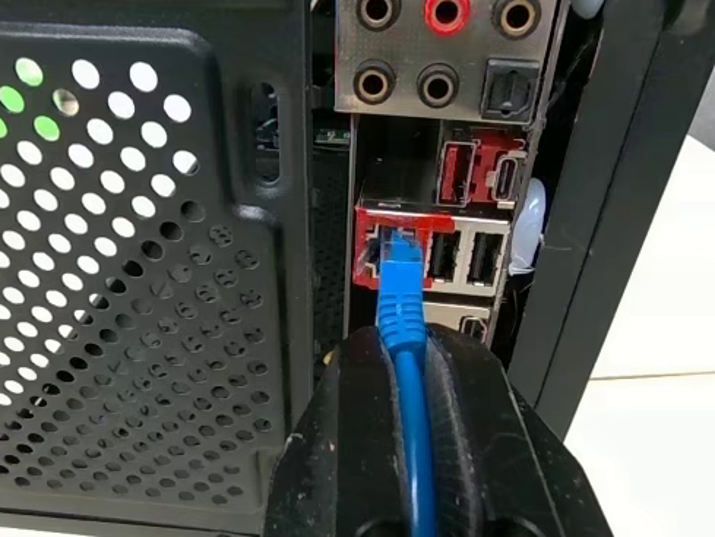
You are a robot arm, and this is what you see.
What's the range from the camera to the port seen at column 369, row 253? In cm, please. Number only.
12.5
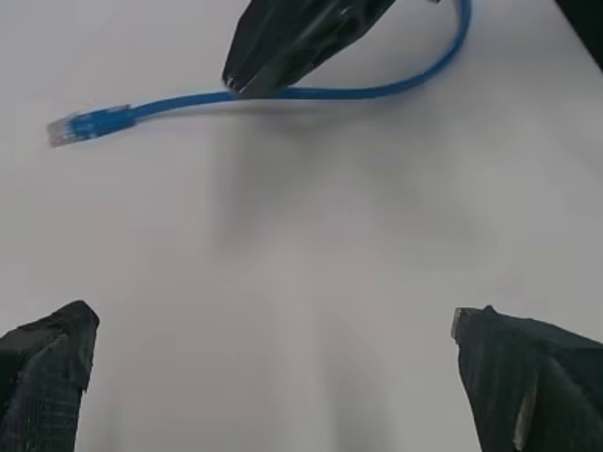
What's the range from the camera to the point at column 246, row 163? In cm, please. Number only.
26.4
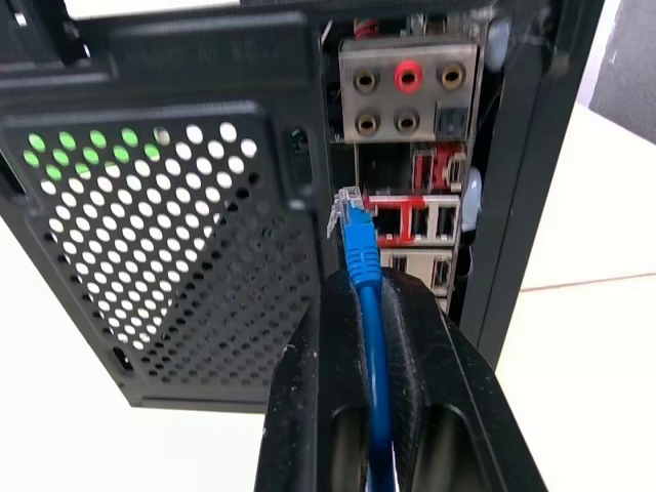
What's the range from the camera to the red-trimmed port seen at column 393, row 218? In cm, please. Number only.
14.0
